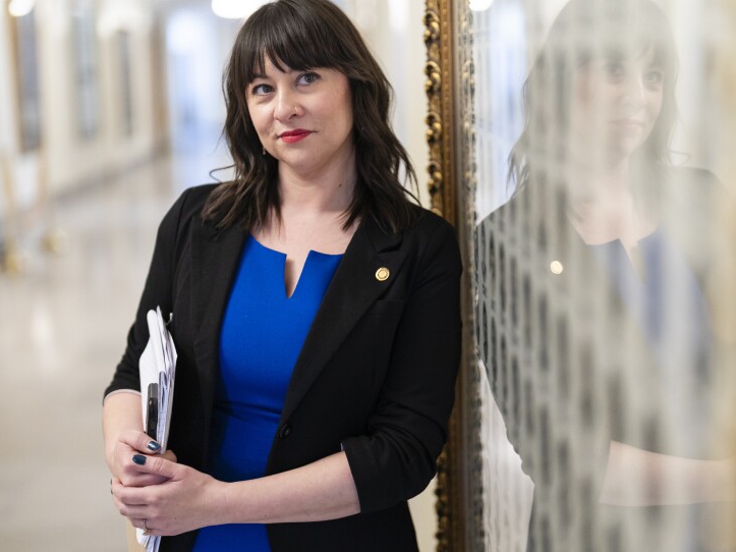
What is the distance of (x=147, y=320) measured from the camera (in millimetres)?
1716

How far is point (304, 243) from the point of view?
1.65 m

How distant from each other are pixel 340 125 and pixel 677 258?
929 millimetres

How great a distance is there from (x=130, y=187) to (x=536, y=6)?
483 inches

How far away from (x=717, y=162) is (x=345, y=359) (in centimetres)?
91

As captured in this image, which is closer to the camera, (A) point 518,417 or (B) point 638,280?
(B) point 638,280

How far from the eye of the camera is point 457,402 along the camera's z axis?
214cm

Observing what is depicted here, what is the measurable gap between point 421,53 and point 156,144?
37.8 feet

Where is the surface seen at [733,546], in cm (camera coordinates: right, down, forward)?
(28, 21, 72)

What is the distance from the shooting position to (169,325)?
168 cm

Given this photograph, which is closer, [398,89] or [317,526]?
[317,526]

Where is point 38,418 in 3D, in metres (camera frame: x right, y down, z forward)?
(-1.87, 0.80, 5.44)

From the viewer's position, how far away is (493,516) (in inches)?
68.8

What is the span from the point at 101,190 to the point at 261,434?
1214cm

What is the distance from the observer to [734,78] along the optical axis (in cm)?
68

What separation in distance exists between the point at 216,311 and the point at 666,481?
0.93 m

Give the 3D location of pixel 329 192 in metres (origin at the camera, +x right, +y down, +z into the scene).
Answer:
(-0.07, -0.15, 1.68)

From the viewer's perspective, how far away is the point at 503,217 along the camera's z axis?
4.70ft

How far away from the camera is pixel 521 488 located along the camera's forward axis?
55.0 inches

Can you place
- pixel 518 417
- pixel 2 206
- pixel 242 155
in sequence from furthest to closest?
pixel 2 206
pixel 242 155
pixel 518 417

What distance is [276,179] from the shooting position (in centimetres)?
176

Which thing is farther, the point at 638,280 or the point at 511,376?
the point at 511,376

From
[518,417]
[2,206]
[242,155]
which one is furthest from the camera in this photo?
[2,206]
